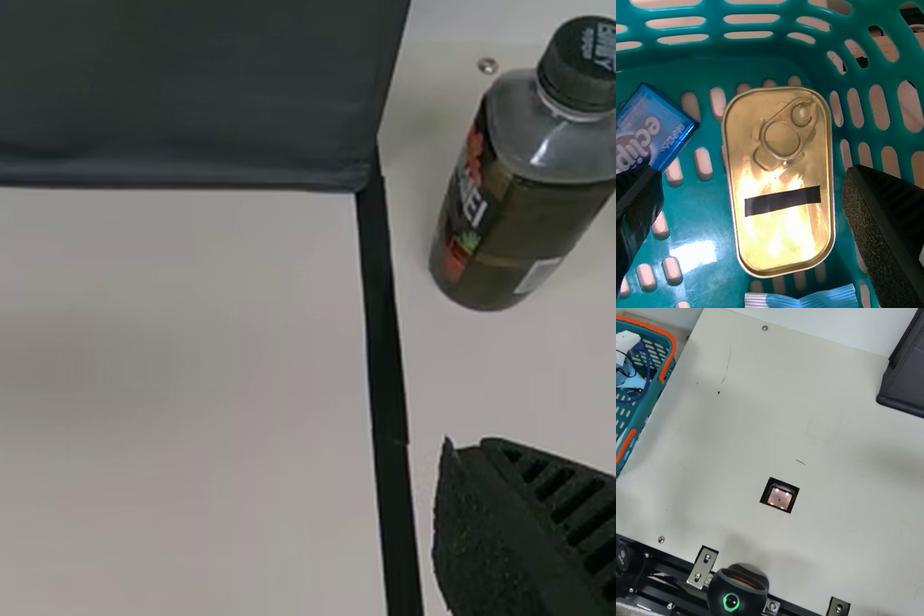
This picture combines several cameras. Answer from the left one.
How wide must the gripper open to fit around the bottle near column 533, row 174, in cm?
7.2cm
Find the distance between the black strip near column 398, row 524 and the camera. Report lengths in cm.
45.6cm
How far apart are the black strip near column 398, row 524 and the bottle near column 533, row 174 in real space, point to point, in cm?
18.2cm
